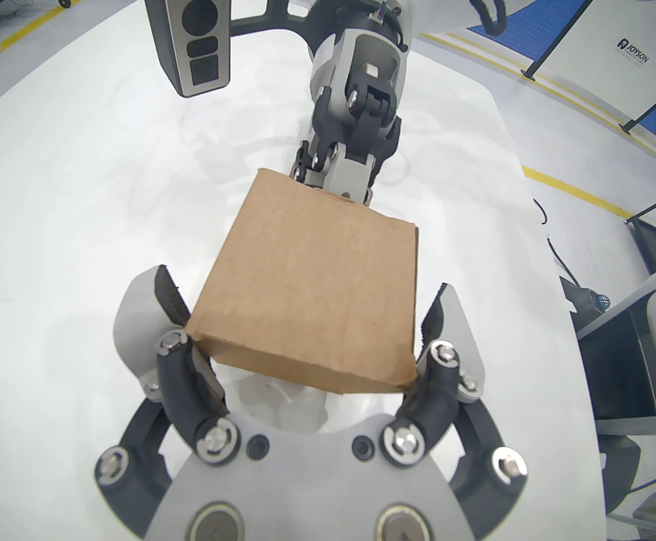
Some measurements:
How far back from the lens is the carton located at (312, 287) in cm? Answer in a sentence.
I'd estimate 9.3 centimetres.
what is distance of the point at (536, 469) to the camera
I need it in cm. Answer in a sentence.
It's 16.4 centimetres away.
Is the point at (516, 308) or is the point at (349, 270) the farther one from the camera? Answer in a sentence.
The point at (516, 308) is the more distant one.
